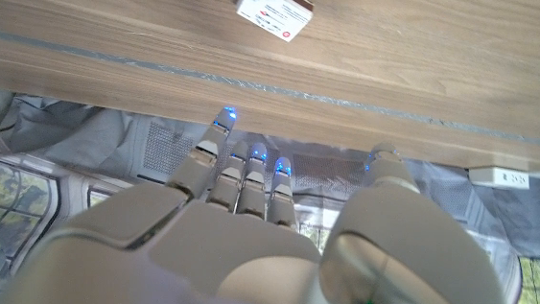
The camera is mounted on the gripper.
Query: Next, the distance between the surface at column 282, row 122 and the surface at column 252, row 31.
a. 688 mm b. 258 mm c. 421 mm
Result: b
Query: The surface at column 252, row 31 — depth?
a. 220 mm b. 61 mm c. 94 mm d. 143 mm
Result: a
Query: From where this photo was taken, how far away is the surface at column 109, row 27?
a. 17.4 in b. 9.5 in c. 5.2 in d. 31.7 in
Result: b
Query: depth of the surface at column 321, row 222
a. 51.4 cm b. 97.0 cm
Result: a
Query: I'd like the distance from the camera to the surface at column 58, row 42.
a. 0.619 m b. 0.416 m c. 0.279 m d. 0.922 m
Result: c
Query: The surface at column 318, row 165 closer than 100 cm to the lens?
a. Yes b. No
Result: a
